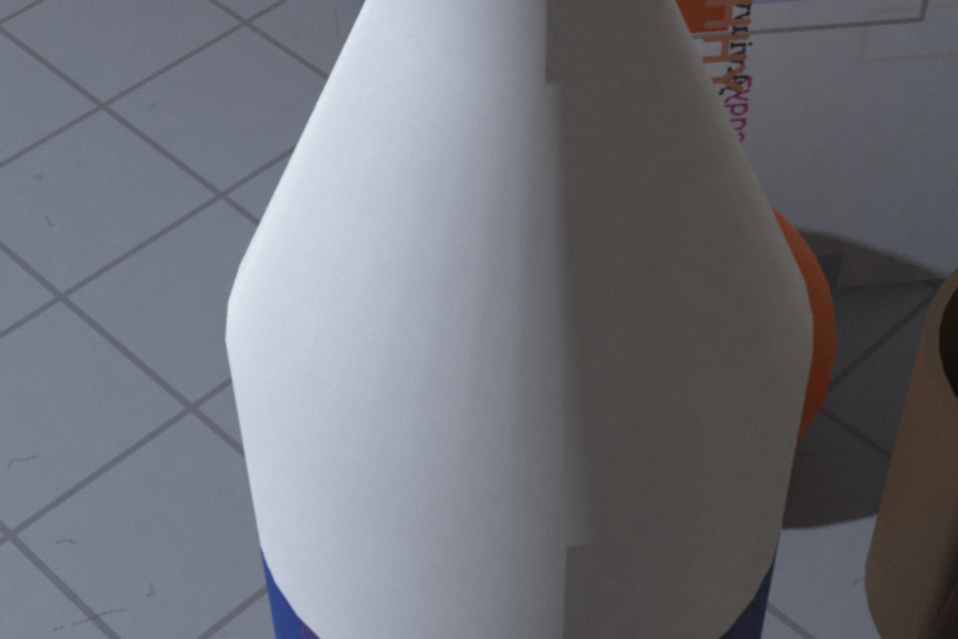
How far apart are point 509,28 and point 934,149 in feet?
0.981

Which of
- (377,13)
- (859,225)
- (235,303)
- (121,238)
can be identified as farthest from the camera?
(121,238)

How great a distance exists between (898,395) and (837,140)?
6.9cm

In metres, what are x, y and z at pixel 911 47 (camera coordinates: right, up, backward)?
(0.103, 0.065, -0.433)

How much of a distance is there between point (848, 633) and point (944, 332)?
0.255ft

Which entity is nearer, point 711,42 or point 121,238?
point 711,42

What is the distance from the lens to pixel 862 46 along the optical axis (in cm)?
43.2

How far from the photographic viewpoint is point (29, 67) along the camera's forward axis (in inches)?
22.16

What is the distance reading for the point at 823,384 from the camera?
417mm

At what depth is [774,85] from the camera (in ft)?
1.436

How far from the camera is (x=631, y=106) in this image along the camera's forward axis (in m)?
0.192

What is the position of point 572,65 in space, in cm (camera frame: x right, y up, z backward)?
(1.0, 2.6, -18.6)

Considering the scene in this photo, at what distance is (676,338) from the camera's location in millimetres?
205

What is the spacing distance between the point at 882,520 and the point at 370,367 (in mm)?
230

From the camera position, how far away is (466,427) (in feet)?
0.669

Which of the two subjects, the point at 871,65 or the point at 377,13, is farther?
the point at 871,65

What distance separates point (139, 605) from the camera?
427mm

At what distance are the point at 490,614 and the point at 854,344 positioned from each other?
0.917 ft

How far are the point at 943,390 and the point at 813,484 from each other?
94mm

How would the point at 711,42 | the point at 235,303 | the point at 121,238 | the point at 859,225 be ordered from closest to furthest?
the point at 235,303 < the point at 711,42 < the point at 859,225 < the point at 121,238

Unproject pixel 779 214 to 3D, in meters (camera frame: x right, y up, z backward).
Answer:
(0.071, 0.025, -0.427)

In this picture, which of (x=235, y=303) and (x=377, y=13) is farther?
(x=235, y=303)

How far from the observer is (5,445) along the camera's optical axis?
18.12 inches
